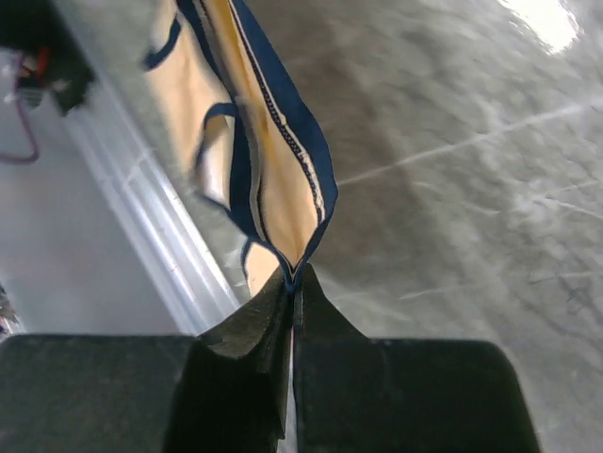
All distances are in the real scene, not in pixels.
the point at x=310, y=18 ↔ the point at x=42, y=102 distance	366 mm
distance camera to the point at x=310, y=58	226 mm
front-most of the point at x=310, y=18, the point at x=583, y=216	the point at x=583, y=216
depth margin the point at x=42, y=102 over the point at x=364, y=325	178 mm
the point at x=62, y=160 depth value	425 mm
